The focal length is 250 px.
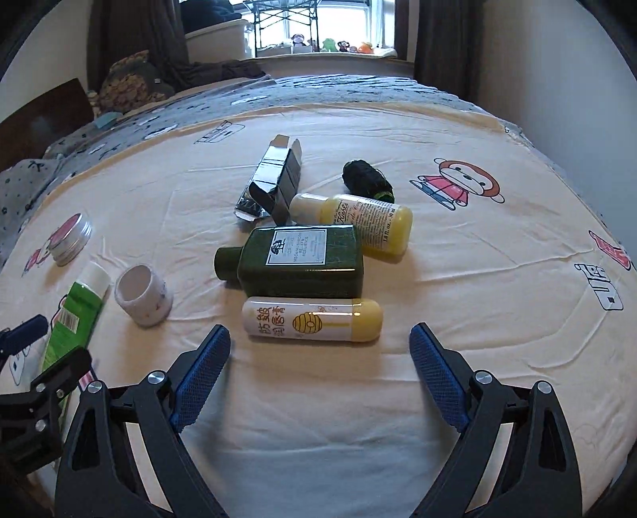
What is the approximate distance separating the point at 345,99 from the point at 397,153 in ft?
0.88

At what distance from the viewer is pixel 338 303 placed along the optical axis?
112 mm

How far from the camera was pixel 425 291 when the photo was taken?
0.435ft

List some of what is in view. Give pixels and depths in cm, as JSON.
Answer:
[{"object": "dark green bottle", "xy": [295, 264], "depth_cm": 11.8}, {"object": "flattened black carton", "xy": [275, 183], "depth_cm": 16.3}, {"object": "yellow bottle", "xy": [358, 220], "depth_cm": 14.3}, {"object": "yellow-capped tube", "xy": [313, 319], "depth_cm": 10.8}]

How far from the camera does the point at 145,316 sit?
0.380ft

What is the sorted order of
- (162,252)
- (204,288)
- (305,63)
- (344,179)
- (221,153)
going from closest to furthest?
(204,288), (162,252), (344,179), (221,153), (305,63)

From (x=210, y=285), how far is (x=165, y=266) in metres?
0.05

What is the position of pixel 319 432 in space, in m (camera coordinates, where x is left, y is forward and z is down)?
(-0.001, 0.087, 0.072)

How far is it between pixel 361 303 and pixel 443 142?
1.011ft

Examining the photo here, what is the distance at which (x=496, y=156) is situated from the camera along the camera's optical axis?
0.27 meters

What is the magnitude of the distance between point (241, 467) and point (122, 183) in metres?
0.39

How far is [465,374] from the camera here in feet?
0.23

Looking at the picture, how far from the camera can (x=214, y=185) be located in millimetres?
223

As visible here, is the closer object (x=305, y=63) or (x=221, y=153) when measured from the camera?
(x=221, y=153)

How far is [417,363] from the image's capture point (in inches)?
3.93

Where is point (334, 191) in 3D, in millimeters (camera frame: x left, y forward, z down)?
(-14, 202, -60)

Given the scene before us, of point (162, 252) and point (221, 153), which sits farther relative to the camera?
point (221, 153)

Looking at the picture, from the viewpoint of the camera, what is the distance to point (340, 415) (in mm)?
92
